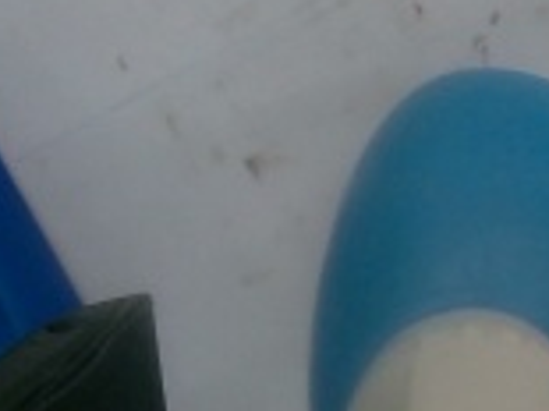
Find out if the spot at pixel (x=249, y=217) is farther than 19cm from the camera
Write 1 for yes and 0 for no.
1
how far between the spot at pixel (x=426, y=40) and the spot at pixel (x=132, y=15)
10.3cm
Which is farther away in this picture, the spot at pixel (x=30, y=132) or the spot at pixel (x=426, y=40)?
The spot at pixel (x=30, y=132)
